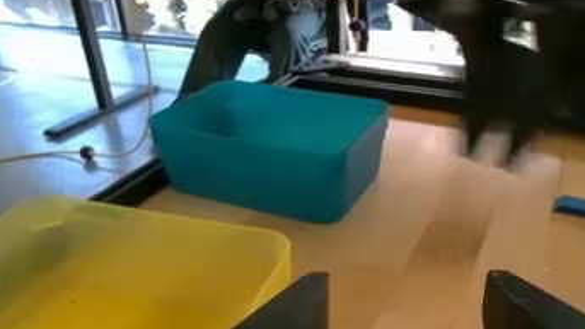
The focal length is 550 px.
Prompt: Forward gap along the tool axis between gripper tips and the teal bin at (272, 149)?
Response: 34.2 centimetres

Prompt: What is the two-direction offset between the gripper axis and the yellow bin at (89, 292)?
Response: left 19.4 centimetres, down 12.6 centimetres

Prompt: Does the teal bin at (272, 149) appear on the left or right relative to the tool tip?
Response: left

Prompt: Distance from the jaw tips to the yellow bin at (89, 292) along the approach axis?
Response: 23.5 centimetres

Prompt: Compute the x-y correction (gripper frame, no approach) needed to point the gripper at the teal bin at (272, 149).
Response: left 8.2 centimetres, down 5.3 centimetres

